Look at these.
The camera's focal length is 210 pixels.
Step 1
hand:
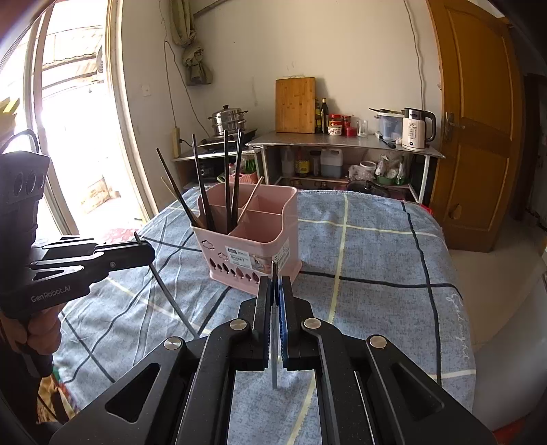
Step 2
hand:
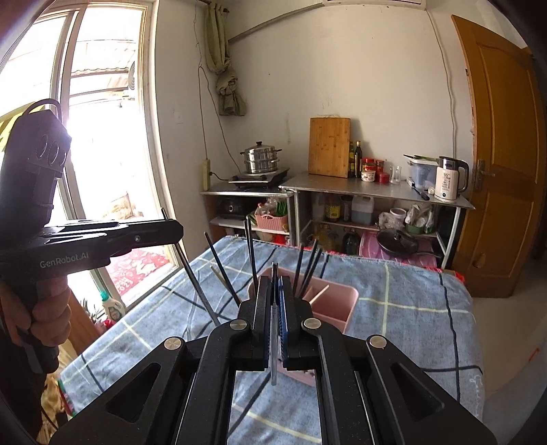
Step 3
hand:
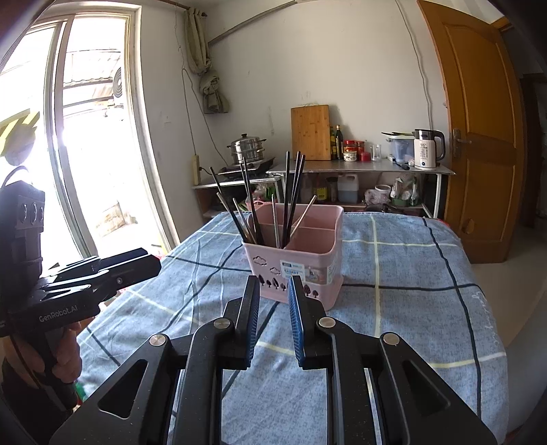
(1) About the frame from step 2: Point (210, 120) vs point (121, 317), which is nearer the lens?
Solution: Point (121, 317).
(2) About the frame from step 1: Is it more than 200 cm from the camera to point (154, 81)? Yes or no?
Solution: No.
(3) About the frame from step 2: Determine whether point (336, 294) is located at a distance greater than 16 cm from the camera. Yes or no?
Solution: Yes.
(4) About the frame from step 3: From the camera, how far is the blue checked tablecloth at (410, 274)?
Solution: 32.5 cm.
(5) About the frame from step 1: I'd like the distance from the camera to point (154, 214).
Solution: 143.9 cm.
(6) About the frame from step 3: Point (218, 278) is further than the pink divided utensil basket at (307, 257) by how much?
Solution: 14.5 cm.
